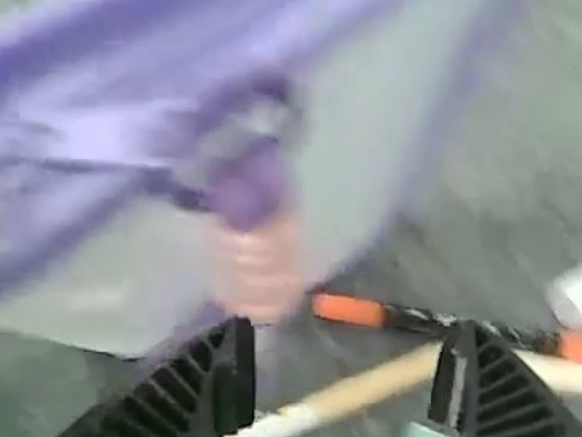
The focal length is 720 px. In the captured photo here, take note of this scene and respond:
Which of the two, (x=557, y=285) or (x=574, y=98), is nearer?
(x=557, y=285)

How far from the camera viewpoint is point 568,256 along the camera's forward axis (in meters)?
0.320

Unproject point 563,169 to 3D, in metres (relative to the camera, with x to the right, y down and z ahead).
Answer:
(0.129, -0.023, 0.338)

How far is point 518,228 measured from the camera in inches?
12.75

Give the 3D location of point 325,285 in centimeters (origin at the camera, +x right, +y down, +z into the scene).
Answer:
(1.5, 2.8, 30.7)

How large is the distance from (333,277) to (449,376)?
19.0cm

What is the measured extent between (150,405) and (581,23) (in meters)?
0.342

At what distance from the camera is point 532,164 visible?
33.8 cm

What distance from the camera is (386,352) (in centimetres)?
29.7

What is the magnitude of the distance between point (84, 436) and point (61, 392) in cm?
19.6

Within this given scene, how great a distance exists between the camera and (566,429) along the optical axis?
0.100 m

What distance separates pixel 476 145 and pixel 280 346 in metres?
0.134

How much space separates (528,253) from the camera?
12.57 inches

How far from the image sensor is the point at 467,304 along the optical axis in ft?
1.009

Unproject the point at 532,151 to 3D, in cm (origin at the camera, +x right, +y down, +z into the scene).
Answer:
(11.5, -3.2, 34.1)

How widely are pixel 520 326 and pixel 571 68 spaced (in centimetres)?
14.1

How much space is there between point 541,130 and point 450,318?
109 millimetres

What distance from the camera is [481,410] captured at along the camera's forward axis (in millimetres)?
105

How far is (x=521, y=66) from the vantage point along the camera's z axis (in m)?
0.360
